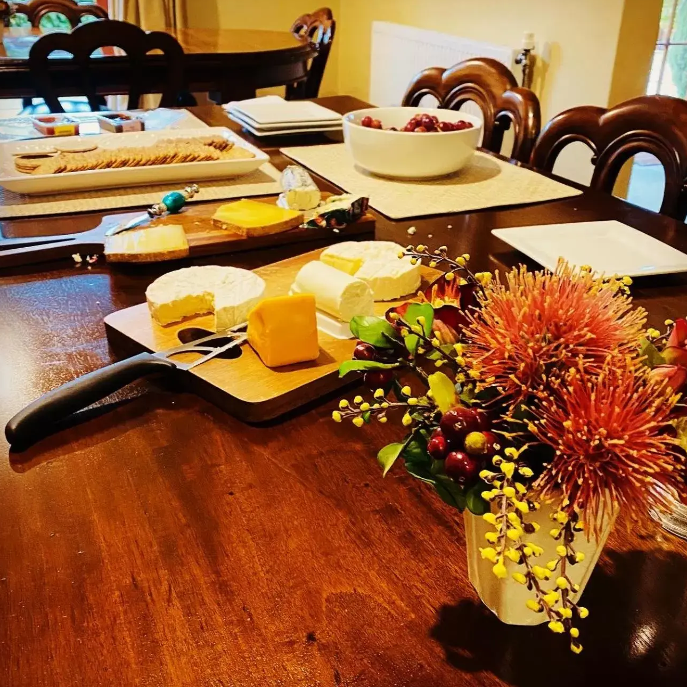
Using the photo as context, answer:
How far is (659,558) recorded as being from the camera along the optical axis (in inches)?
22.8

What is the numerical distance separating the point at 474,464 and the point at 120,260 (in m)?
0.79

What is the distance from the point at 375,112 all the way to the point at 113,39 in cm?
111

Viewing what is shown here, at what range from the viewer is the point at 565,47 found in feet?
10.0

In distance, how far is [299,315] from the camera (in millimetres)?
787

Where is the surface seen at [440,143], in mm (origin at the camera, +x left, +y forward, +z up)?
(-186, 1420, 382)

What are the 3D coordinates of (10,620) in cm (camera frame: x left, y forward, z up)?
(23, 52, -19)

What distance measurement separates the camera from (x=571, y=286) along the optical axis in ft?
1.45

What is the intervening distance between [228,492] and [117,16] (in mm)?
4355

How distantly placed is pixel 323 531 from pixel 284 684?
5.8 inches

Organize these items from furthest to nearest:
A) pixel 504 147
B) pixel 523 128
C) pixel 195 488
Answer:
pixel 504 147 > pixel 523 128 > pixel 195 488

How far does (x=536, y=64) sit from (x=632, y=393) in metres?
3.16

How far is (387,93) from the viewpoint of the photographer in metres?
4.38

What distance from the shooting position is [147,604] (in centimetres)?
54

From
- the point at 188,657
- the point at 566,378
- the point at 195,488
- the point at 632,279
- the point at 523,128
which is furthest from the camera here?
the point at 523,128

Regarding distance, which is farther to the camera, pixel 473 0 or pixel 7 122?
pixel 473 0

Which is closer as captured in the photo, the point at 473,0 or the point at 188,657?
the point at 188,657

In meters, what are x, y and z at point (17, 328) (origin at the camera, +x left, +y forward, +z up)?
(0.41, 0.93, 0.02)

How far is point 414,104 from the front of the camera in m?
2.12

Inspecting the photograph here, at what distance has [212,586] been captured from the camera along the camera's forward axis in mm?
554

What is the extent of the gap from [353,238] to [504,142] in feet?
8.41

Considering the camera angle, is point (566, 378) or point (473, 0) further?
point (473, 0)

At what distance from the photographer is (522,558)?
1.30 ft
